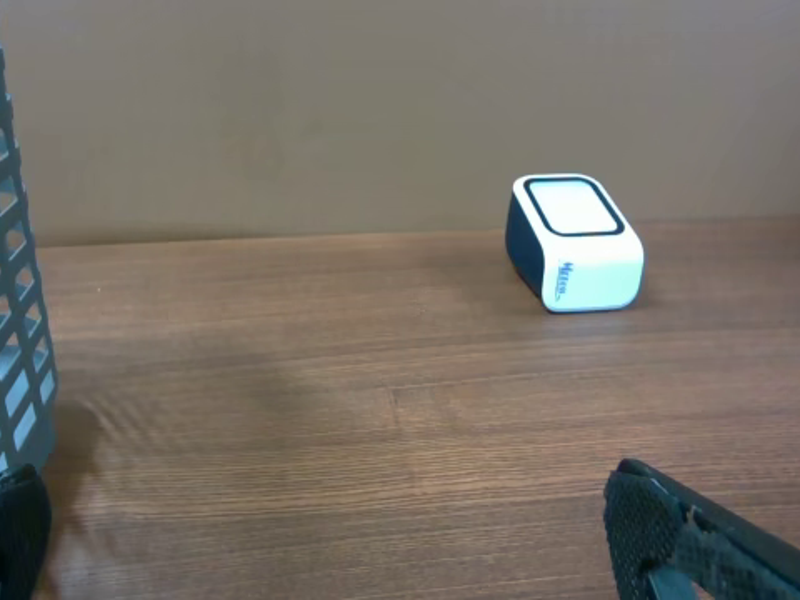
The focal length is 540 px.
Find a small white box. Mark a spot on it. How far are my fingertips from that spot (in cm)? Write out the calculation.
Where the fingertips would meet: at (326, 492), depth ≈ 9.5 cm
Small white box: at (574, 249), depth ≈ 45.0 cm
Forward = object depth - fingertip depth = 45.0 - 9.5 = 35.5 cm
Right of the fingertips ≈ 20.3 cm
Down from the fingertips ≈ -7.7 cm
Straight-line distance = sqrt(forward^2 + right^2 + down^2) = sqrt(35.5^2 + 20.3^2 + (-7.7)^2) = 41.6 cm
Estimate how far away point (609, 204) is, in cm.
49.2
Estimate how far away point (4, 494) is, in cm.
8.2
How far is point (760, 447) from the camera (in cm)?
33.3
